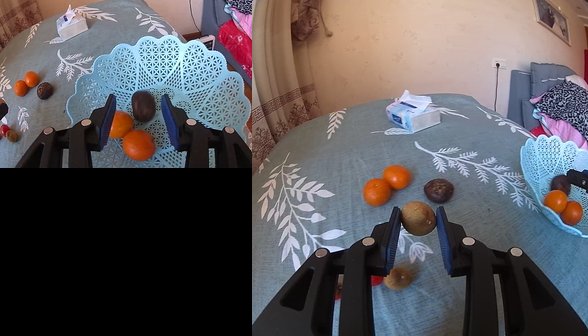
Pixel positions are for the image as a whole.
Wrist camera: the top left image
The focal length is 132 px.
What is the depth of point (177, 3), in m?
1.218
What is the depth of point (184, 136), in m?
0.066
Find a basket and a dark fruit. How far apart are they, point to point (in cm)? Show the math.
Basket: at (202, 74), depth ≈ 17.4 cm
Dark fruit: at (143, 106), depth ≈ 15.6 cm
Offset across the image ≈ 9.6 cm
Depth offset = 17.4 - 15.6 = 1.8 cm
Distance = sqrt(offset across the image^2 + depth offset^2) = sqrt(9.6^2 + 1.8^2) = 9.8 cm
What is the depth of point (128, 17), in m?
0.409
